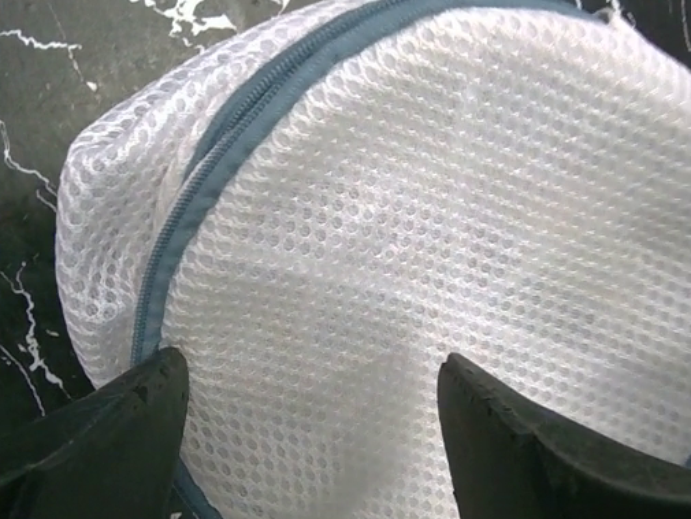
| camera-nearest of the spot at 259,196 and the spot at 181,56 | The spot at 259,196 |
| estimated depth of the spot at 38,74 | 5.6 inches |
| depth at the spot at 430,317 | 6.0 inches |
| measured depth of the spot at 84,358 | 5.6 inches |
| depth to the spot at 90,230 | 5.1 inches |
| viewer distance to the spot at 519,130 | 5.5 inches |
